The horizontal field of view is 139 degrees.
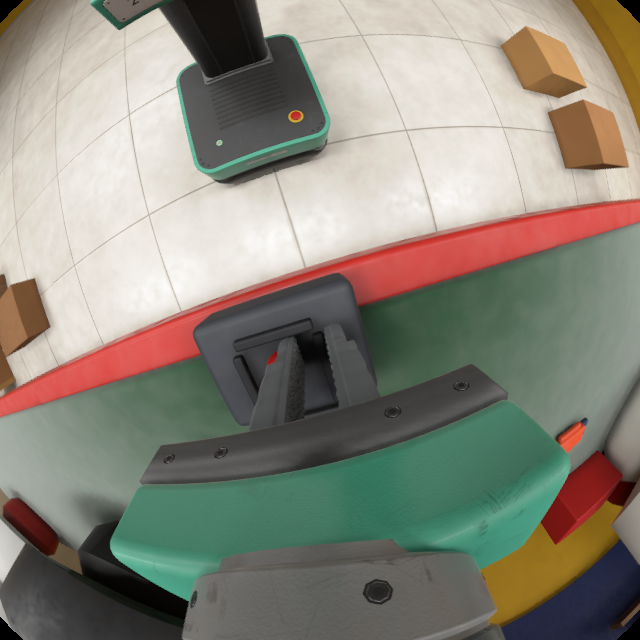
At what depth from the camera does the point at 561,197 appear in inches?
38.25

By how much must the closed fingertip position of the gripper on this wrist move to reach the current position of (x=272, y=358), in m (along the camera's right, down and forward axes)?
(-0.031, 0.009, 0.005)

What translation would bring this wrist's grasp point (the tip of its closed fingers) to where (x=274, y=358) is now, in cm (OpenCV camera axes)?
(-2.9, 0.9, 0.3)

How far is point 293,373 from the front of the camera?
0.450 ft

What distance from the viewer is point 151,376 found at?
251 mm

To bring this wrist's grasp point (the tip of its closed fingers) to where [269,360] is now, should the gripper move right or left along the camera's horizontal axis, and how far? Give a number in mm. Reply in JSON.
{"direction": "left", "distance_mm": 33}

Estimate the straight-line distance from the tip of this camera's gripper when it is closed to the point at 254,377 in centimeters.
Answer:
5.5

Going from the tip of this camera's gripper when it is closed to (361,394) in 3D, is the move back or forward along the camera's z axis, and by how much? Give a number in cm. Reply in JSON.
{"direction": "back", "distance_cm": 9.1}

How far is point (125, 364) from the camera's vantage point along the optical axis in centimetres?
25.5

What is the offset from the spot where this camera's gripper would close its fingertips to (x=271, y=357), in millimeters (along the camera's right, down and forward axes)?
(-32, 9, 6)

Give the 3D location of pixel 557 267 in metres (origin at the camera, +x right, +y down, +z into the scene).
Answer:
(0.301, -0.066, 0.232)

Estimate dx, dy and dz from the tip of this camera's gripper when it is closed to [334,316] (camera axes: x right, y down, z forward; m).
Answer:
(0.014, -0.021, 0.001)

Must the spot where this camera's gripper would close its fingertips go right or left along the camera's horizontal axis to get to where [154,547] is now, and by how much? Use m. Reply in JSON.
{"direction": "left", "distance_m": 0.033}

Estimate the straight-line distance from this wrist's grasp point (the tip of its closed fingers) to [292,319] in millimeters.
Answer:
25

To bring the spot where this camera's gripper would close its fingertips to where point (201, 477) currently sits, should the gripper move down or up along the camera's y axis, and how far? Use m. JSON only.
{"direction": "down", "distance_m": 0.024}

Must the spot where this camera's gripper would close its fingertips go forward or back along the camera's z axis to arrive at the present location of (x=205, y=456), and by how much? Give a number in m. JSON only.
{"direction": "back", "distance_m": 0.119}

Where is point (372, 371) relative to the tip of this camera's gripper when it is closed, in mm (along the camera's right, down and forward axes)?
(46, 22, 19)
